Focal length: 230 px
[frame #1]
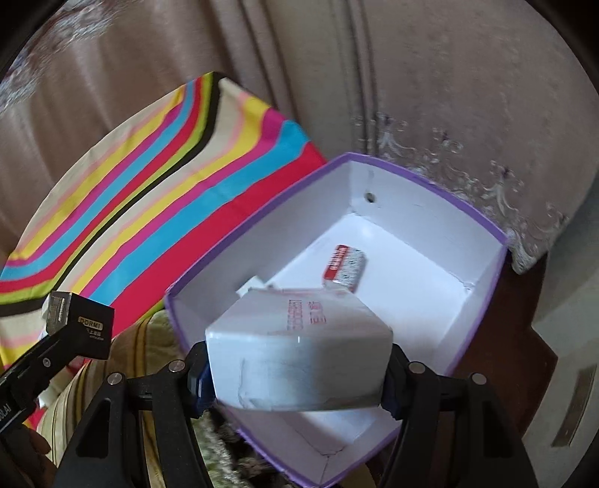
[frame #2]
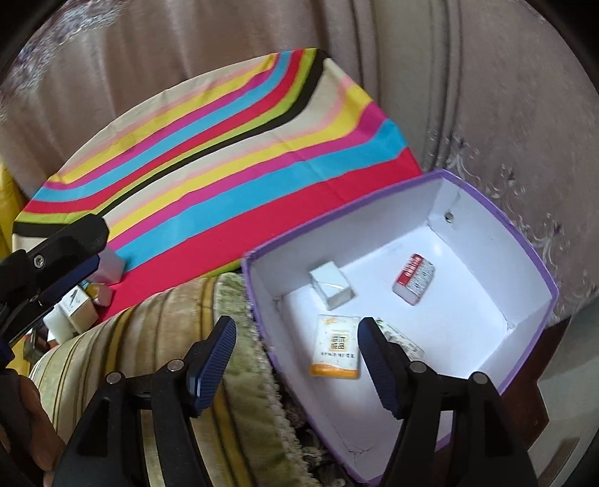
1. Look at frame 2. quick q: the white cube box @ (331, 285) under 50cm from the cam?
yes
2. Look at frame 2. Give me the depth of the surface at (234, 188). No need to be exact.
around 32cm
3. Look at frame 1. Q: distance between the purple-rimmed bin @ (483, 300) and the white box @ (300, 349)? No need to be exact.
around 20cm
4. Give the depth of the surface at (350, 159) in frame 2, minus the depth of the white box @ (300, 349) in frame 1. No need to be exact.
25cm
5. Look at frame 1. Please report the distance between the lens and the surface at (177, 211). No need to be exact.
around 33cm
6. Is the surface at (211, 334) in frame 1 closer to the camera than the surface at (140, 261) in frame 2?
yes
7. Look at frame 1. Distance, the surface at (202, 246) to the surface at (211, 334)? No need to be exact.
around 22cm
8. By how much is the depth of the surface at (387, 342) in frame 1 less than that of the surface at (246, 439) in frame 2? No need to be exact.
3cm
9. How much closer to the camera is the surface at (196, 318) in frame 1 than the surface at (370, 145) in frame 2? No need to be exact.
8cm
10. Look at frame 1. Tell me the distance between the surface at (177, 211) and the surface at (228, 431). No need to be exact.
around 31cm
